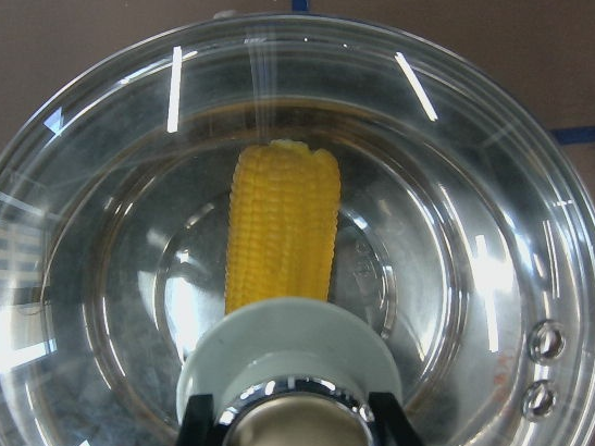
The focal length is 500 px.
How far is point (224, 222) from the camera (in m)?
0.28
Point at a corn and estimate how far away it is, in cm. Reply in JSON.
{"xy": [283, 225], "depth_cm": 21.9}
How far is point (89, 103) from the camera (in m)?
0.17
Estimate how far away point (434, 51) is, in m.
0.18
